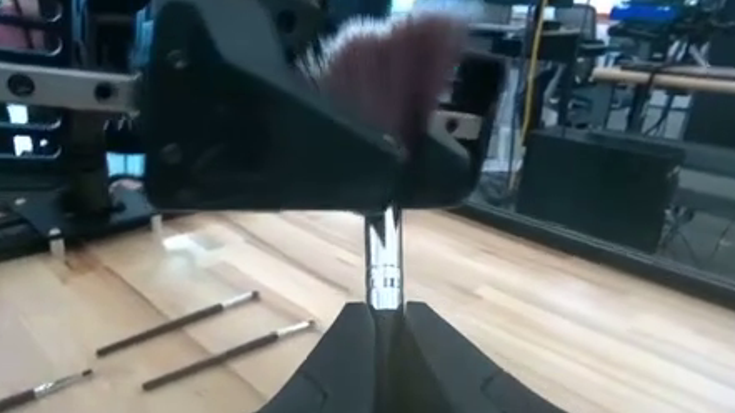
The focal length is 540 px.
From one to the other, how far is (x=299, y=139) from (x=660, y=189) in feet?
8.15

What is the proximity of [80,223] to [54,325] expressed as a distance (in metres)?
0.16

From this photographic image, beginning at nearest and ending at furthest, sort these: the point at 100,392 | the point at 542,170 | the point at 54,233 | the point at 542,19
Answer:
the point at 100,392, the point at 54,233, the point at 542,170, the point at 542,19

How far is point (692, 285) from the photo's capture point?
0.53 m

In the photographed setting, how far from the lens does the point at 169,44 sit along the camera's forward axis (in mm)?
134

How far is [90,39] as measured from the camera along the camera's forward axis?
151 mm

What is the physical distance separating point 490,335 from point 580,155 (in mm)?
2158

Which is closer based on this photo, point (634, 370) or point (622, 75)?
point (634, 370)

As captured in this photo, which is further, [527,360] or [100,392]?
[527,360]

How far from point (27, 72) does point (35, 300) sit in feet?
1.22

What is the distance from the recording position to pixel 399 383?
3.50 inches

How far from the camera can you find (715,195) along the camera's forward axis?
2711mm

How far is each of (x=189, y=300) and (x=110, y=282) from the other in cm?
8.2

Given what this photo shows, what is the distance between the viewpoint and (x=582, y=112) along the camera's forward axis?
3.24 meters

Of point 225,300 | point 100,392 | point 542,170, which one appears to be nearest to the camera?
point 100,392

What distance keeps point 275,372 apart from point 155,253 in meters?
0.22

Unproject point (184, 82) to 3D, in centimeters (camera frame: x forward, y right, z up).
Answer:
(13.6, -4.7, 3.1)

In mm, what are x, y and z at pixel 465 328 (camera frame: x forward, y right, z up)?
(444, 79, -100)

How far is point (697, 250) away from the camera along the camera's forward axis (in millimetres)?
2607

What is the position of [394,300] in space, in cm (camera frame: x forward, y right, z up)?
(10.3, 0.5, -1.8)

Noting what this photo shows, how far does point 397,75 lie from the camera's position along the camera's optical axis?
122 mm

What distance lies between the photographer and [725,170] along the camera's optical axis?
264.9cm

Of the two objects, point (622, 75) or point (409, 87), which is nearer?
point (409, 87)
